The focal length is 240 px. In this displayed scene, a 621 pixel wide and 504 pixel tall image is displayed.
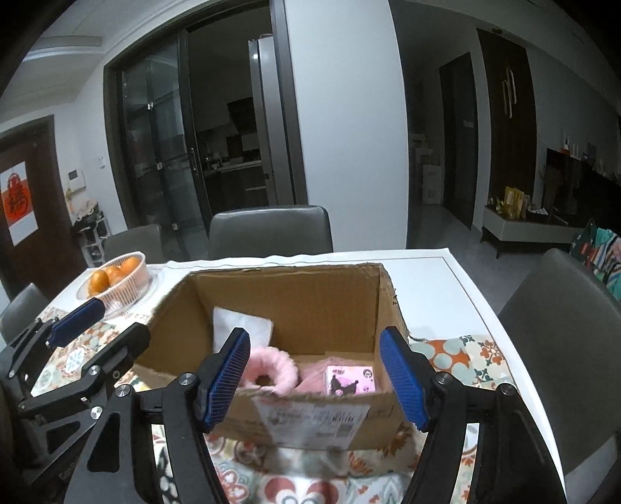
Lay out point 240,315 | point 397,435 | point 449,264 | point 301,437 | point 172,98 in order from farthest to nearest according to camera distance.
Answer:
point 172,98 → point 449,264 → point 240,315 → point 397,435 → point 301,437

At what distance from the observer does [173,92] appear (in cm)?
110.9

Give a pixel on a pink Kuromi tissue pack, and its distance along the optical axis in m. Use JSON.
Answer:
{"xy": [351, 380], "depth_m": 0.224}

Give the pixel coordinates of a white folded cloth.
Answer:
(239,324)

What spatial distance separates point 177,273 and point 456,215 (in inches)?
124.88

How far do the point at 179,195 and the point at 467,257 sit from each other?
96.86 inches

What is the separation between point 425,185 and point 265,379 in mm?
3444

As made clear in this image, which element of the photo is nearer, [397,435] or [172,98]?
[397,435]

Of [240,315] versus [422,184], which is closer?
[240,315]

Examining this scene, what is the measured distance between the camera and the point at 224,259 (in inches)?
24.71

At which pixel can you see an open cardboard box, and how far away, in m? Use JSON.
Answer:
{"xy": [295, 295], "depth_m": 0.267}

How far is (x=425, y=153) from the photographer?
3.003 metres

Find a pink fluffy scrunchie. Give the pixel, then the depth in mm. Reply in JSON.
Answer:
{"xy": [272, 368], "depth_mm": 269}

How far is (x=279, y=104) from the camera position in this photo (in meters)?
1.169

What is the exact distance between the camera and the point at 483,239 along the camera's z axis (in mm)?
2017

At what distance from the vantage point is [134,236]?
707mm

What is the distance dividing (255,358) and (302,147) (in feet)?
3.962

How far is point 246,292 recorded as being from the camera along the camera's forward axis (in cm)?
27.2

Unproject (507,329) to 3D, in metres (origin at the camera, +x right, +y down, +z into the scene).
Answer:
(0.380, 0.123, 0.343)

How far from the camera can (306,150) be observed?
1208 millimetres

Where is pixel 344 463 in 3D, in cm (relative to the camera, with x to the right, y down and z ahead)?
(3.2, 20.9, 19.0)
